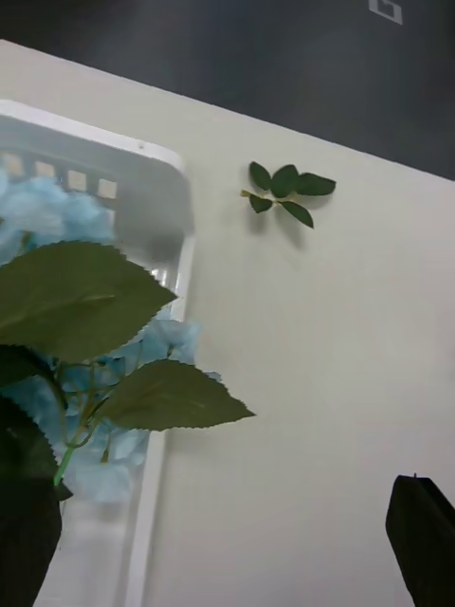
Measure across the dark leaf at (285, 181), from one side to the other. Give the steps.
Actual size ≈ 3.4 cm
Edge pixels: (271, 181), (297, 181)
Size in the image = 297 − 271 = 26 px
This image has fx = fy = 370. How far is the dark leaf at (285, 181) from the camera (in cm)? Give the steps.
Depth = focal length × actual size ÷ size in the image = 370 × 3.4 ÷ 26 = 48.4 cm
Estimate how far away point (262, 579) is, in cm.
33.2
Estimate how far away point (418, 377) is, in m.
0.449
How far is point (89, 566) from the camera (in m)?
0.288
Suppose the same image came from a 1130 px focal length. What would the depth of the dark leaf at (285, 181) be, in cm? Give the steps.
Depth = focal length × actual size ÷ size in the image = 1130 × 3.4 ÷ 26 = 147.8 cm
